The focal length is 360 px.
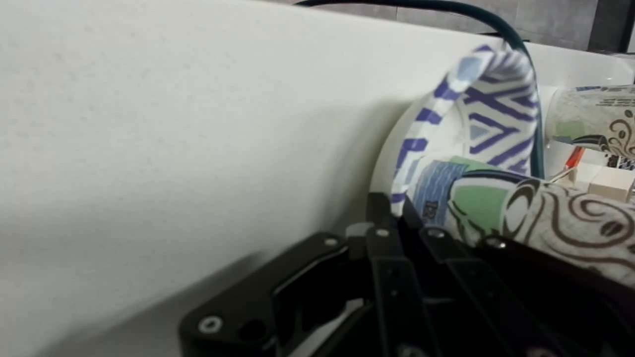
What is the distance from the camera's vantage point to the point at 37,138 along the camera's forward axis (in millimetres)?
89

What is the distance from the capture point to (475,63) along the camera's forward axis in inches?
5.96

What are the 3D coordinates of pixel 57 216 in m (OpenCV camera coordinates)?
(-0.069, 0.010, 0.096)

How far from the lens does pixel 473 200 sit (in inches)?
6.65

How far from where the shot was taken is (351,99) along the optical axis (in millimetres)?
166

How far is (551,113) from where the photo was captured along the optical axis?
398mm

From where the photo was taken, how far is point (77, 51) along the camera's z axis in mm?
91

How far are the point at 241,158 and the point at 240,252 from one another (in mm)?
37

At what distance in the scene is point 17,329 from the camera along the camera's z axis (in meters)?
0.10

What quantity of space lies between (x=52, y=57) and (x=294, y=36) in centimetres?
7.7

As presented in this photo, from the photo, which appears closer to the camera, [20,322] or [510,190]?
[20,322]

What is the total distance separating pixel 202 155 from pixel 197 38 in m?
0.04

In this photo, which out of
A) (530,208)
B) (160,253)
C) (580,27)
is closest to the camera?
(160,253)

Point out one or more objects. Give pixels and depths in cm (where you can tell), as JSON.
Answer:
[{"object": "cup", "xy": [536, 208], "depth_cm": 15.0}, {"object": "white counter", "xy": [173, 124], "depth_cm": 11.1}, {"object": "dark green hose", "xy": [538, 148]}, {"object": "plate", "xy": [446, 133], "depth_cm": 22.3}]

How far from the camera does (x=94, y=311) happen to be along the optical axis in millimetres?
108

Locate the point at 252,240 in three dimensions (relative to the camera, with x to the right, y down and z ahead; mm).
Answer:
(-27, 24, 144)
